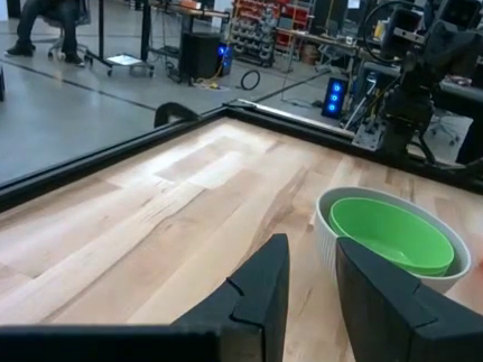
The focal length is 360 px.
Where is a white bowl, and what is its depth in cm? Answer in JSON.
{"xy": [447, 280], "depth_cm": 30.2}
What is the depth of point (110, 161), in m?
0.523
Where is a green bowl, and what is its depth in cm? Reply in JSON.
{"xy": [390, 230], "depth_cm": 42.1}
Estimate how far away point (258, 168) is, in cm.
62.2
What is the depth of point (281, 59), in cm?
442.1
